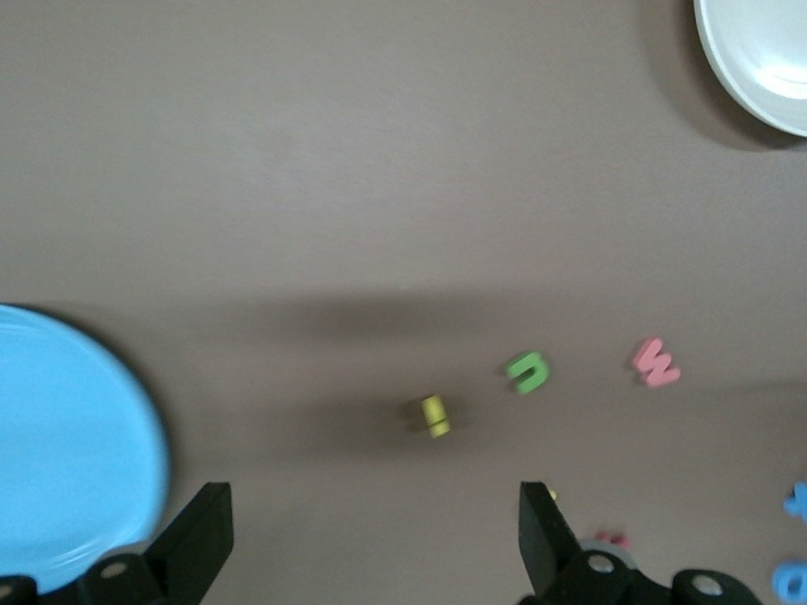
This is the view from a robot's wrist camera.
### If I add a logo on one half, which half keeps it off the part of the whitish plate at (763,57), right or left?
Left.

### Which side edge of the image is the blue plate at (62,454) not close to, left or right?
Right.

